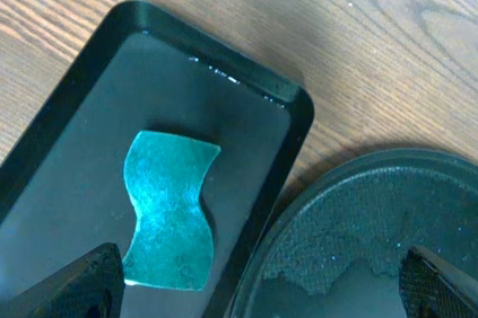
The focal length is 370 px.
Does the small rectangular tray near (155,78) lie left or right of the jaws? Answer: I'm going with left.
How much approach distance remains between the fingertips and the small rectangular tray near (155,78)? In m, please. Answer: Estimated 0.24 metres.
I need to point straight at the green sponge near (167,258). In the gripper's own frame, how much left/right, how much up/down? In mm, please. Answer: Aligning the claw with the green sponge near (167,258) in the gripper's own frame takes 69 millimetres to the left and 129 millimetres down.
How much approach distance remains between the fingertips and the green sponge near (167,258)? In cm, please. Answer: The green sponge near (167,258): 13 centimetres.
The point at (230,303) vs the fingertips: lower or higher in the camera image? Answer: In the camera image, the point at (230,303) appears lower than the fingertips.
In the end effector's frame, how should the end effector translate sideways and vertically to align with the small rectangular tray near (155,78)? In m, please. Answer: Shift 0.10 metres to the left and 0.03 metres down.
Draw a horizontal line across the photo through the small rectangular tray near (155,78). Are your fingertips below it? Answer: Yes.
